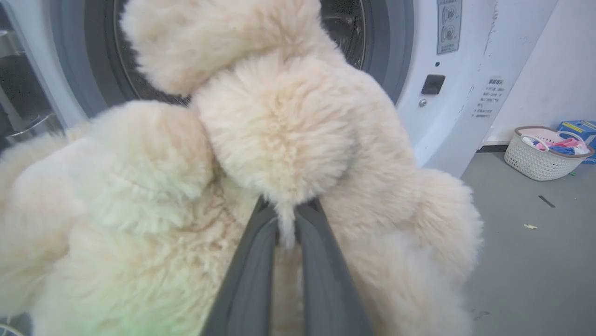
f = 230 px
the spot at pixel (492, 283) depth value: 22 inches
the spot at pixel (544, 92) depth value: 36 inches
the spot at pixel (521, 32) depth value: 8 inches
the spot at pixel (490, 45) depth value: 9 inches
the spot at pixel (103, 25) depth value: 8 inches
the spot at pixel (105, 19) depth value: 8 inches
